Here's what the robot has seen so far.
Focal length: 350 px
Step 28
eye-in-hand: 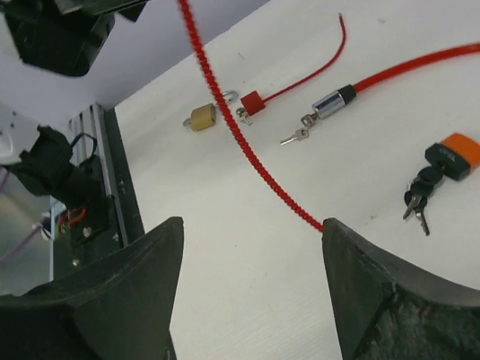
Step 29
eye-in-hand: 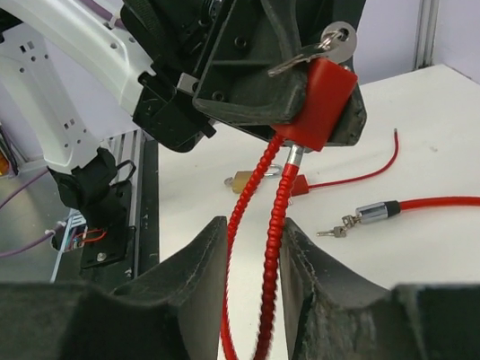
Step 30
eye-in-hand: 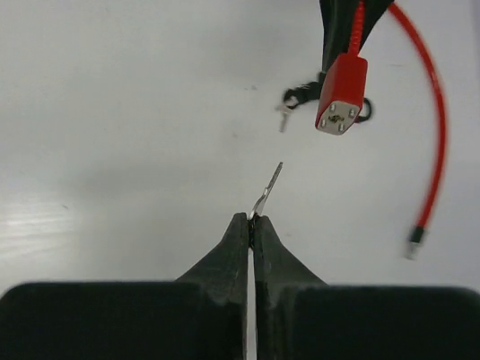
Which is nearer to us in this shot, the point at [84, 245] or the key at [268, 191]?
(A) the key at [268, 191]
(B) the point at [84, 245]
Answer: (B) the point at [84, 245]
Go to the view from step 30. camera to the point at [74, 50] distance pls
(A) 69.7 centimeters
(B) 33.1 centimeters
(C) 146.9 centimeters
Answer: (B) 33.1 centimeters
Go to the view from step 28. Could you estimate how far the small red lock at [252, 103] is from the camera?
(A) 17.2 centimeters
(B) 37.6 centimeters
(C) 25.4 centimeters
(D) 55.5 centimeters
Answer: (D) 55.5 centimeters
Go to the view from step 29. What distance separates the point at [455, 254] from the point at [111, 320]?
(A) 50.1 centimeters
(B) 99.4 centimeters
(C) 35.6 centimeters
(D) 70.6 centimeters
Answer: (A) 50.1 centimeters
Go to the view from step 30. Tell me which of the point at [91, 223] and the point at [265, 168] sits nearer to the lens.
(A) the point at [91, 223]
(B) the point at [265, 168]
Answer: (A) the point at [91, 223]
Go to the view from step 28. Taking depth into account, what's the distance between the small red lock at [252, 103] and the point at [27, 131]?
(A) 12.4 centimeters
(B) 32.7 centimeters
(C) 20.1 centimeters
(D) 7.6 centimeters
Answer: (B) 32.7 centimeters
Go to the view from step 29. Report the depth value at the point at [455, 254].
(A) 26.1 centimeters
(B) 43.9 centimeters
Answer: (B) 43.9 centimeters
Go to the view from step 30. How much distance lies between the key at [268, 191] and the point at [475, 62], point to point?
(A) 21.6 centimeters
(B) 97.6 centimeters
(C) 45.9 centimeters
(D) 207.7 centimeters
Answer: (C) 45.9 centimeters
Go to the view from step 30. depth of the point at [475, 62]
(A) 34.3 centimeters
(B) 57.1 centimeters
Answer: (B) 57.1 centimeters
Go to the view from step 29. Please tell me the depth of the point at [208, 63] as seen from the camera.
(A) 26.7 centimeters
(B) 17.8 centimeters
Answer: (B) 17.8 centimeters
